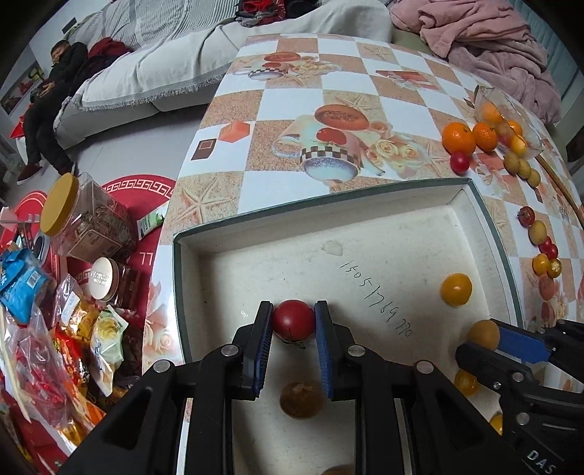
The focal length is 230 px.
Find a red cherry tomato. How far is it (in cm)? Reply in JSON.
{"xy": [293, 319], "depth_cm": 10.7}
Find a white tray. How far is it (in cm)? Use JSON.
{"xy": [226, 234], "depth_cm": 12.4}
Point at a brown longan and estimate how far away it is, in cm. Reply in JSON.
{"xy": [301, 399], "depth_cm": 9.6}
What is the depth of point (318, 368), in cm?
11.7
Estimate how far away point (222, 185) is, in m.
0.16
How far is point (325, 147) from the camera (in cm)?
17.5
